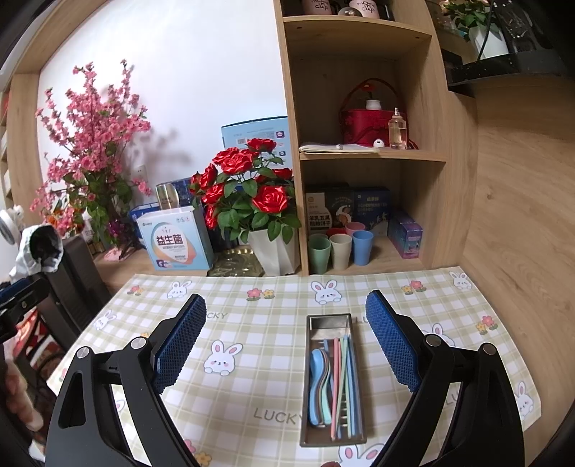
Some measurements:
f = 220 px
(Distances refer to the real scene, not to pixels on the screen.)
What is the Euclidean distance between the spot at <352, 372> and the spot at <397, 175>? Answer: 77.7 centimetres
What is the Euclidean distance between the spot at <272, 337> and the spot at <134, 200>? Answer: 106.9 centimetres
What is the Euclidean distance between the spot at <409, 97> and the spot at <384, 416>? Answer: 89.2 centimetres
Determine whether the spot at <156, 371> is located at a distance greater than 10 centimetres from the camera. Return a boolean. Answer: False
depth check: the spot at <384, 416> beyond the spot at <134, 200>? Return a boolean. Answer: False
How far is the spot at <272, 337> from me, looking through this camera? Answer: 46.2 centimetres
